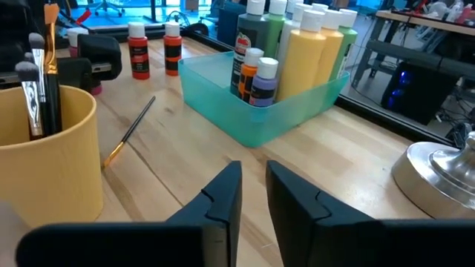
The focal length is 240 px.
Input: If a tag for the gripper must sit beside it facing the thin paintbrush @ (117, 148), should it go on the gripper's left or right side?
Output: left
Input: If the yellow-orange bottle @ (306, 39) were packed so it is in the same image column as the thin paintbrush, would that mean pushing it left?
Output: yes
